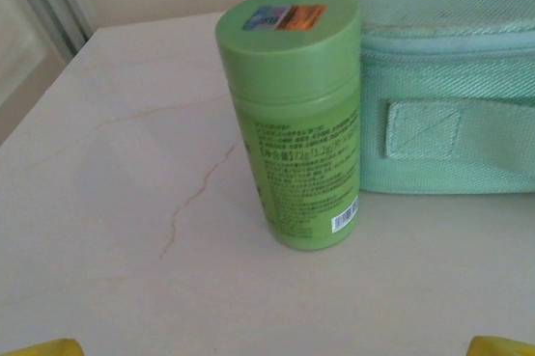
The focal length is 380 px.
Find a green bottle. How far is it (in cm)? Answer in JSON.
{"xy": [295, 121], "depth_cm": 13.0}
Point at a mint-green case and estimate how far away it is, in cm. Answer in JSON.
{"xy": [468, 111], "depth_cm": 15.3}
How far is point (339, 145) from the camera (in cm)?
14.4
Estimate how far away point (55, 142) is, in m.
0.300
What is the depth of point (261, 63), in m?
0.117
